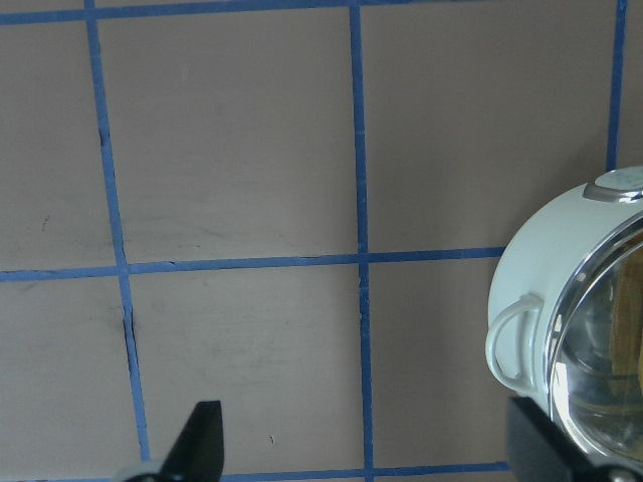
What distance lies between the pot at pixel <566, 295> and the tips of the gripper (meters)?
0.230 m
